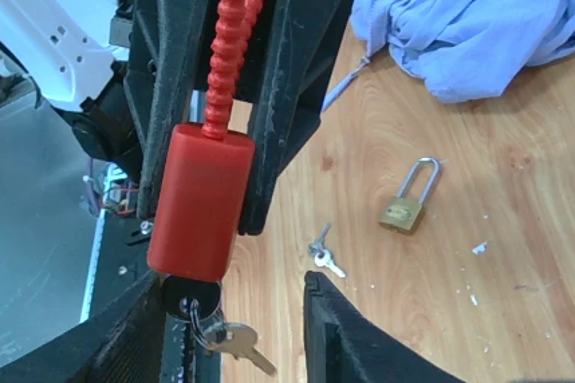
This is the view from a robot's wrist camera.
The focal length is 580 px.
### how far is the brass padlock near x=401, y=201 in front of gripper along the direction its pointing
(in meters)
Estimated 0.235 meters.

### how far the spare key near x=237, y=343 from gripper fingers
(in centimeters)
Estimated at 1.5 centimeters.

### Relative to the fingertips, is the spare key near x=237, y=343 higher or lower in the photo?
The spare key near x=237, y=343 is lower in the photo.

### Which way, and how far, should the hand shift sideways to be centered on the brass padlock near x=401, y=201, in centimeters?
About 12.2 centimeters to the right, I think.

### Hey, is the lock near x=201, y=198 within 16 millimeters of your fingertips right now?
No.

